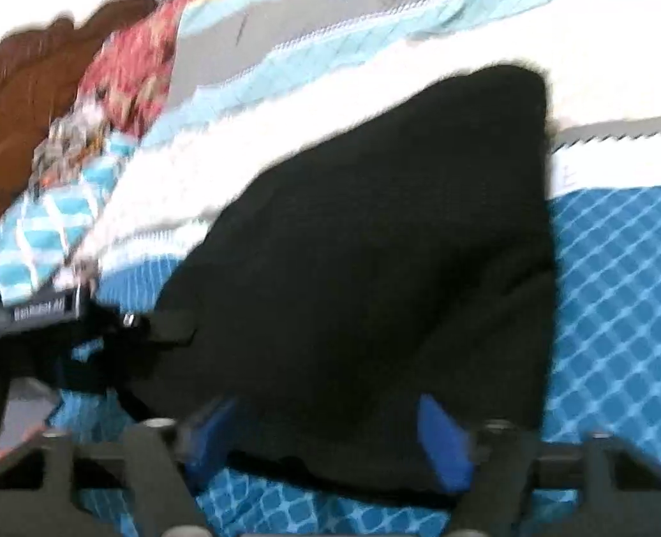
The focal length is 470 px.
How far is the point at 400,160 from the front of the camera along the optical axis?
0.24m

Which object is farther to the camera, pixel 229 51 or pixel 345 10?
pixel 229 51

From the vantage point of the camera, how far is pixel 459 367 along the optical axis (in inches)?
7.19

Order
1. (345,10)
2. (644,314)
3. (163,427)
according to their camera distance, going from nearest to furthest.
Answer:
(163,427) < (644,314) < (345,10)

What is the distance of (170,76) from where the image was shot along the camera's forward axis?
0.96m

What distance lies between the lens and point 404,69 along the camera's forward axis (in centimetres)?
48.1

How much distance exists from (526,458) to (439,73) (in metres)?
0.43

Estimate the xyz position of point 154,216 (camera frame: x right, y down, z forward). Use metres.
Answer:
(-0.236, -0.071, 0.607)

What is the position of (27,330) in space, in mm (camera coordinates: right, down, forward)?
(-158, 30, 211)

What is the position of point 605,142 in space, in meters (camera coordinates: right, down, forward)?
(0.158, -0.074, 0.236)

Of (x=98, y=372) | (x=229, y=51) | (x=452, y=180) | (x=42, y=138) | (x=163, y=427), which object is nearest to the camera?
(x=163, y=427)

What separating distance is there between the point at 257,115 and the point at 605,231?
0.55 m

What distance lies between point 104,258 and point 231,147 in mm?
246

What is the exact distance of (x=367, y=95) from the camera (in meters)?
0.48

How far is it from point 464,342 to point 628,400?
0.07 meters

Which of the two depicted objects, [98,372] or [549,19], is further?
[549,19]

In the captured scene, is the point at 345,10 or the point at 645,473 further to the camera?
the point at 345,10

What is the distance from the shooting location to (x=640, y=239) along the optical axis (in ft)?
0.61

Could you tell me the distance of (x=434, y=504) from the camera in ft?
0.50

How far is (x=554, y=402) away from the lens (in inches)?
6.52

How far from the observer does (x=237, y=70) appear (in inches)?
30.04

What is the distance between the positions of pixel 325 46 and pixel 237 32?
30.2 centimetres

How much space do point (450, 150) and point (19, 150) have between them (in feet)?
4.16
